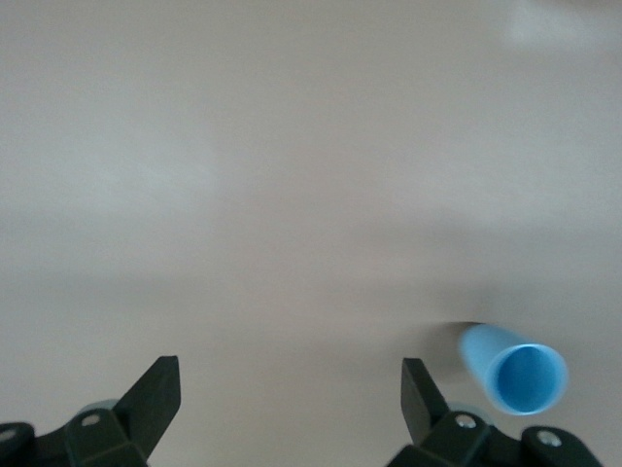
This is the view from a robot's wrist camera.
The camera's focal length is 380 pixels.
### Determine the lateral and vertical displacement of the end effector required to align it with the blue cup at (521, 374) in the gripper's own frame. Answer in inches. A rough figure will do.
right 10, down 5

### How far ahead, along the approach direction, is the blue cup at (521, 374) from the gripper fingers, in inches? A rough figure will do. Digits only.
10

